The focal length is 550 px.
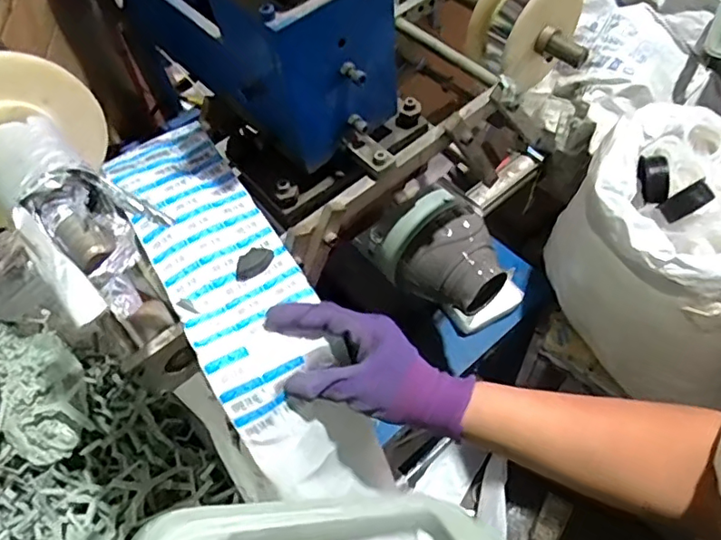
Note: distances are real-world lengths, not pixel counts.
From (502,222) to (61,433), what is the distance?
1.01 m

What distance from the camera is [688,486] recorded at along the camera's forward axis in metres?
0.39

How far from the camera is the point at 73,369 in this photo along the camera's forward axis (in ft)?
2.69

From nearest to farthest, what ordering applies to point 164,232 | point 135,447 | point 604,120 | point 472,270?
point 164,232 → point 472,270 → point 135,447 → point 604,120

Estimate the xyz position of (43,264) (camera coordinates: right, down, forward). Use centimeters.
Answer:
(-18.4, -0.3, 32.9)

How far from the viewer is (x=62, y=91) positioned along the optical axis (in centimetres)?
41.3

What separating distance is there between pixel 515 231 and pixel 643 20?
524 mm

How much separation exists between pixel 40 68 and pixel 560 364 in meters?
0.96

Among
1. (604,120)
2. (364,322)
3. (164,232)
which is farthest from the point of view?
(604,120)

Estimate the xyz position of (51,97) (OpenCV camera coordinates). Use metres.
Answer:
(-0.224, -0.125, 0.410)

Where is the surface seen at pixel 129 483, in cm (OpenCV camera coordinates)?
(-31.8, 29.5, 77.5)

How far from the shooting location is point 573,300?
940 mm

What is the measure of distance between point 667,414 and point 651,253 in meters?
0.34

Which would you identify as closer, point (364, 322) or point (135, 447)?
point (364, 322)

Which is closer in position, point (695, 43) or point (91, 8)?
point (91, 8)

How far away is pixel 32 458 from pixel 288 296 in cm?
58.4

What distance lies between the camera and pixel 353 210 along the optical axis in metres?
0.56

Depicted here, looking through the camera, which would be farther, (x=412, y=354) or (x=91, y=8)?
(x=91, y=8)

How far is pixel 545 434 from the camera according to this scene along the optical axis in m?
0.43

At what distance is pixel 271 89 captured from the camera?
48.9 cm

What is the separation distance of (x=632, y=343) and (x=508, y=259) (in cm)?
27.2

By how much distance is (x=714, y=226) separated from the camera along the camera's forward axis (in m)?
0.76

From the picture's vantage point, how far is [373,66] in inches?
20.72
